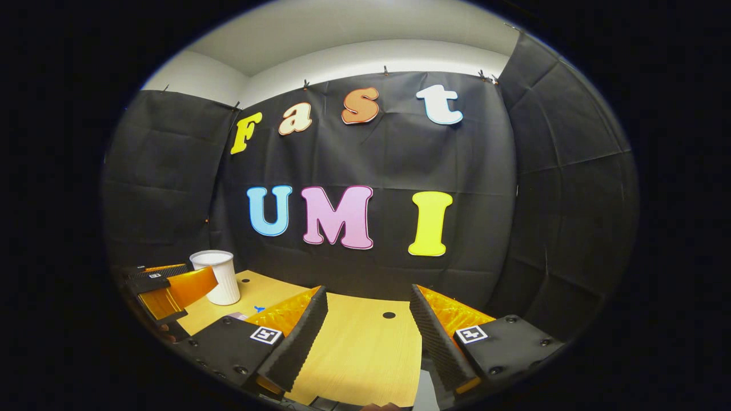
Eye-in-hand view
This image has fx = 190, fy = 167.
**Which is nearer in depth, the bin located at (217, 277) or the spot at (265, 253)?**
bin located at (217, 277)

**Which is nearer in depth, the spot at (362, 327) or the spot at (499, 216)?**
spot at (362, 327)

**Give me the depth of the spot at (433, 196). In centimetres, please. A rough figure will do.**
75

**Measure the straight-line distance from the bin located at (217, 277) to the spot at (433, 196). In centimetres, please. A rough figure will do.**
98

